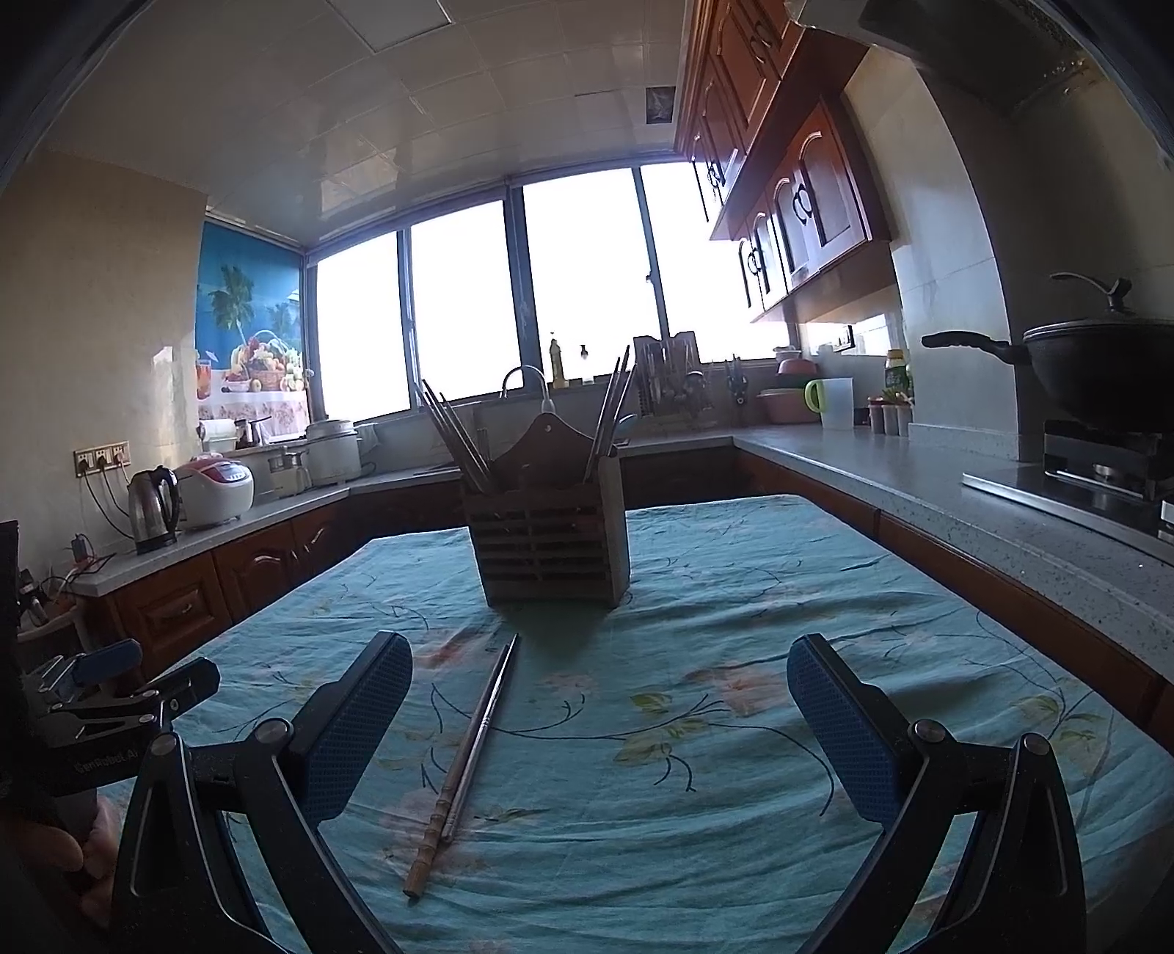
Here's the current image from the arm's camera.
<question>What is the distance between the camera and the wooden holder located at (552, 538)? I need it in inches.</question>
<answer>16.4 inches</answer>
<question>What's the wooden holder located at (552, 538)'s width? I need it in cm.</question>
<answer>15.6 centimetres</answer>
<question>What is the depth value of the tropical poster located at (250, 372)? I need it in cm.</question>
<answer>170.1 centimetres</answer>
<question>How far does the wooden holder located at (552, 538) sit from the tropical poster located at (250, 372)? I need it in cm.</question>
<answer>222.8 centimetres</answer>
